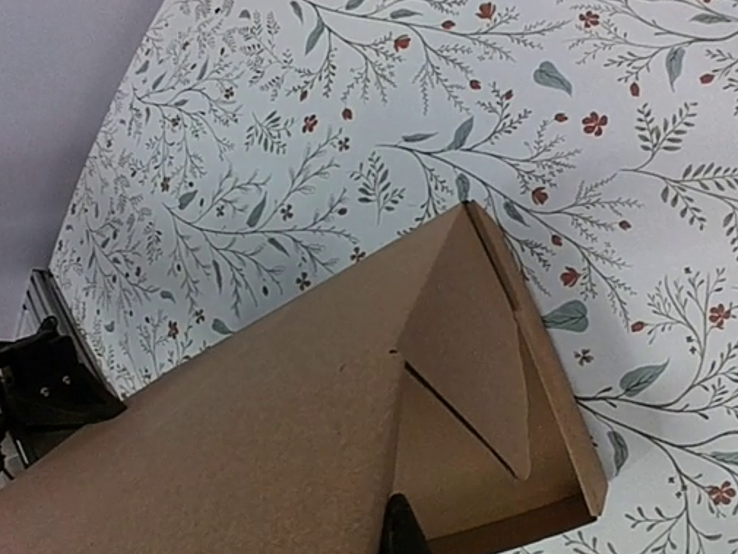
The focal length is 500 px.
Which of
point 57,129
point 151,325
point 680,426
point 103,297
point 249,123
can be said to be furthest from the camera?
point 57,129

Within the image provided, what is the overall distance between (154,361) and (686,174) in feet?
1.674

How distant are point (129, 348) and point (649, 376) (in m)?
0.518

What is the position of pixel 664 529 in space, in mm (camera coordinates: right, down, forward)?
(178, 154, 239)

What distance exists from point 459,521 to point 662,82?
0.316 m

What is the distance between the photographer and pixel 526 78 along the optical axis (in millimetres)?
315

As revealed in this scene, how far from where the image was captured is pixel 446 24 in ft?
1.155

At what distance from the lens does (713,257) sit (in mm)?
243

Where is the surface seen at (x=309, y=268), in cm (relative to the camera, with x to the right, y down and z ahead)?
(-4.8, -0.7, 39.7)

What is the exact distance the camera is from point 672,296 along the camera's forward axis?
25.5 centimetres

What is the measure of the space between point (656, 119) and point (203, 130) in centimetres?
42.6

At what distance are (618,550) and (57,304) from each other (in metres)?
0.754

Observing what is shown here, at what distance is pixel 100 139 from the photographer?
2.072ft

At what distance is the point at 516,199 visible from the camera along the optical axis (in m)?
0.313

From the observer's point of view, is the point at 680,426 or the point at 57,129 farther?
the point at 57,129

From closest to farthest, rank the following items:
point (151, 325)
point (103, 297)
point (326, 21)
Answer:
point (326, 21) < point (151, 325) < point (103, 297)

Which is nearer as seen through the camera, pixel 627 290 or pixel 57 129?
pixel 627 290

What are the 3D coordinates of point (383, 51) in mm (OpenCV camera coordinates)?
(12, -185, 381)

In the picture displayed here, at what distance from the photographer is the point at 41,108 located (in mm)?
589

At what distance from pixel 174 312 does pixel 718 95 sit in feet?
1.659

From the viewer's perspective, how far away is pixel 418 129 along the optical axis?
35.7 centimetres

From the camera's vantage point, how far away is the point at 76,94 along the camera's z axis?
62.0 cm
